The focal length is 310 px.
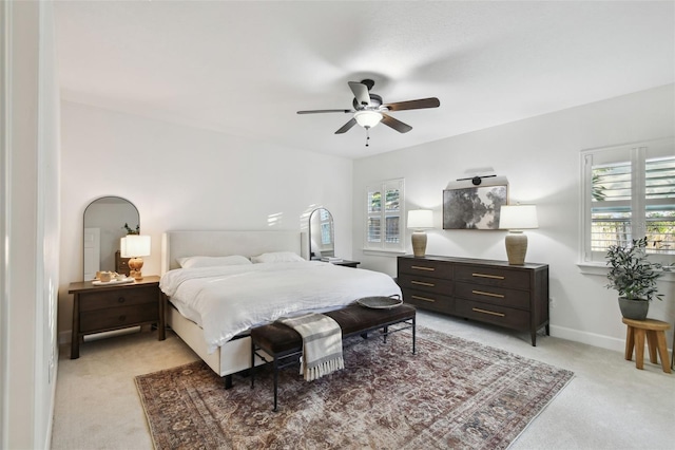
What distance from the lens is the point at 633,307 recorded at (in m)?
2.95

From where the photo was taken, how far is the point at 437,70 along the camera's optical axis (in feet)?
9.14

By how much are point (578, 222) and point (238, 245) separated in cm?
437

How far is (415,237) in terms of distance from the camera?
4762 mm

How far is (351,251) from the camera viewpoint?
6.43m

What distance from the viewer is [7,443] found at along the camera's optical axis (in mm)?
947

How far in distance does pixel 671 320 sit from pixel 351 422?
3.31m

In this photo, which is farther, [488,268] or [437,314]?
[437,314]

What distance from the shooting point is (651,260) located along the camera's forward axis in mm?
3141

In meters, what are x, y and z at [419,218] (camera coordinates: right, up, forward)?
(1.26, 0.11, 4.84)

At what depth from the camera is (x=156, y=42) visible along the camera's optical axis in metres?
2.38

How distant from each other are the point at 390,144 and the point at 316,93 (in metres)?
2.27

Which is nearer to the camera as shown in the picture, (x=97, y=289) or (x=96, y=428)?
(x=96, y=428)

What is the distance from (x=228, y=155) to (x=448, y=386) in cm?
412

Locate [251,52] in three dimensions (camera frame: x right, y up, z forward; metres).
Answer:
(-0.69, 1.38, 2.50)

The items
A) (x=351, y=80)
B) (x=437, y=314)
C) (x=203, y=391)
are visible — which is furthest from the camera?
(x=437, y=314)

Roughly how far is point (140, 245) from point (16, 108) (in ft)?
10.0

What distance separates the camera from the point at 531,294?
11.3 feet

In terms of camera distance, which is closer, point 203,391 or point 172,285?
point 203,391

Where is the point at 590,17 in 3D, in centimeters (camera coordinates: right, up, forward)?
(169, 139, 210)

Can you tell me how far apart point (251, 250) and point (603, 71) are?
4.54 meters

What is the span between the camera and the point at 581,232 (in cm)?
356

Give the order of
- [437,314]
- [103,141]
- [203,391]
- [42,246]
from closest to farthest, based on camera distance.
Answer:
1. [42,246]
2. [203,391]
3. [103,141]
4. [437,314]
